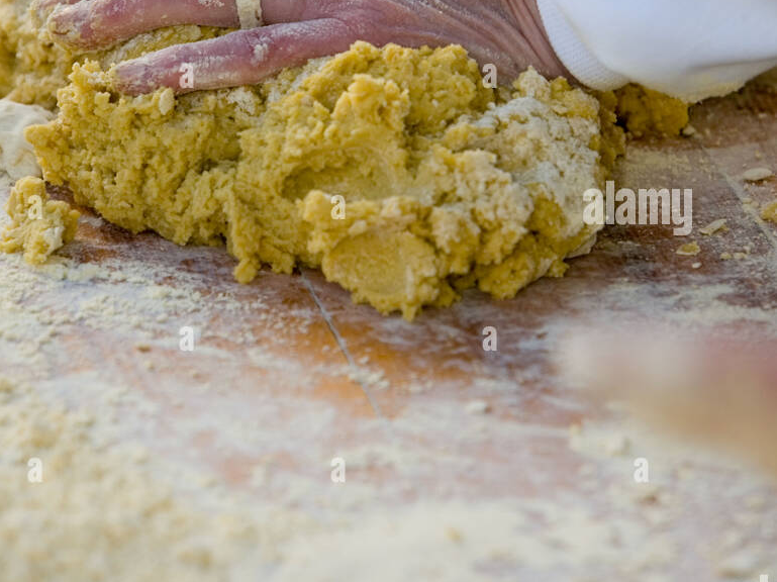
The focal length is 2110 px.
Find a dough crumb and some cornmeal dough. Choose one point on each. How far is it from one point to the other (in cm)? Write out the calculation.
Dough crumb: at (37, 222), depth ~ 76.2 cm
Cornmeal dough: at (313, 149), depth ~ 73.9 cm
Difference across the image ~ 10.4 cm
Depth difference = 76.2 - 73.9 = 2.3 cm
Distance = sqrt(difference across the image**2 + depth difference**2) = sqrt(10.4**2 + 2.3**2) = 10.7 cm
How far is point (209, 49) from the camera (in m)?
0.764
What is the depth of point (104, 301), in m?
0.741
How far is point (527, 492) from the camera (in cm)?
66.3
